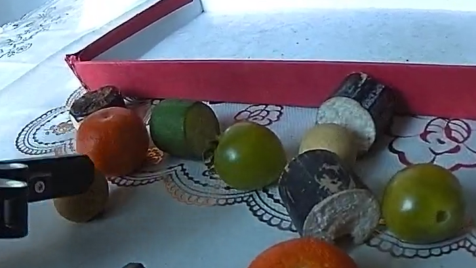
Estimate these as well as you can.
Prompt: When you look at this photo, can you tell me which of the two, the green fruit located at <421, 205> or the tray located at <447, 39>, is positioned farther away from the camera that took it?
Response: the tray

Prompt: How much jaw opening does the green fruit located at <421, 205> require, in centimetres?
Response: about 3.3 centimetres

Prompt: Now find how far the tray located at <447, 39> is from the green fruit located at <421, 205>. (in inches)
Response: about 8.2 inches

